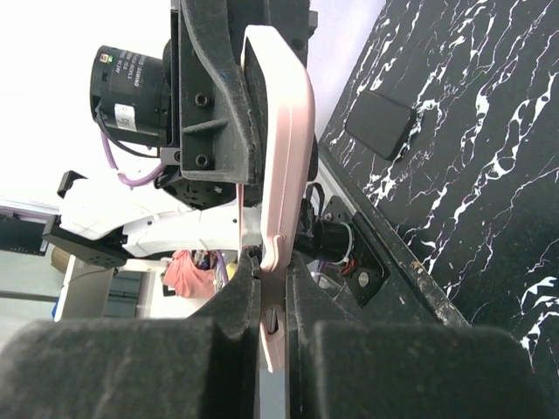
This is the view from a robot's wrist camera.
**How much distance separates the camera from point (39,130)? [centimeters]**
62.1

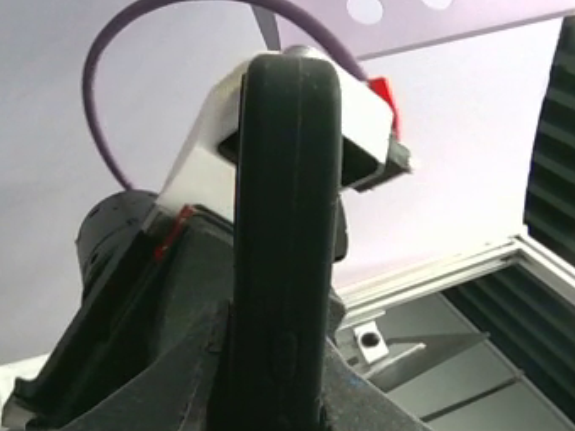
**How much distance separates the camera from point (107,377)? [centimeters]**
20.6

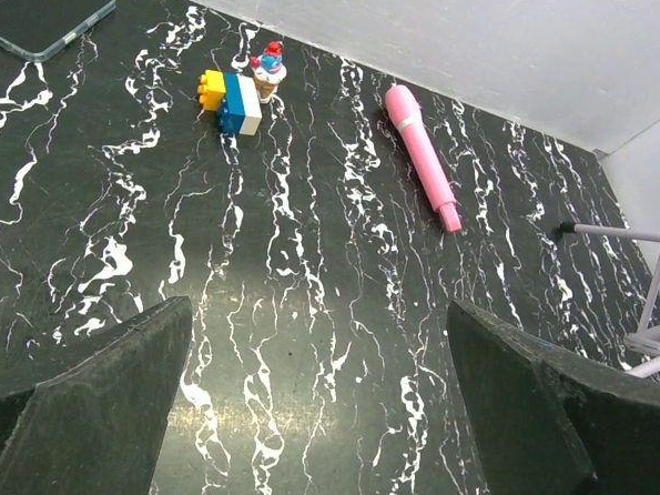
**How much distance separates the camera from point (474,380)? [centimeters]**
12.5

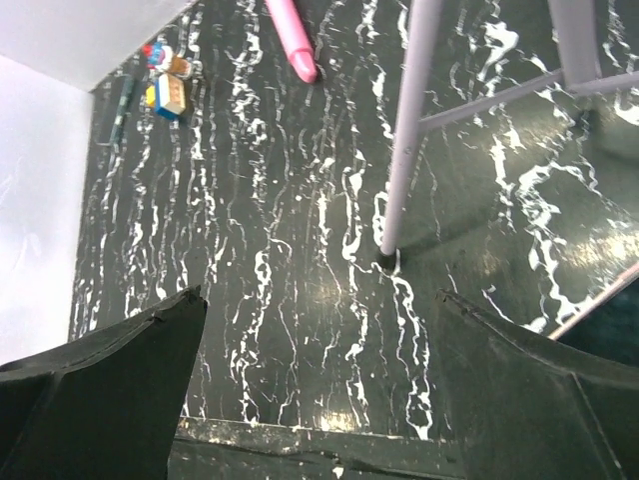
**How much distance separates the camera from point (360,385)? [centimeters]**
38.0

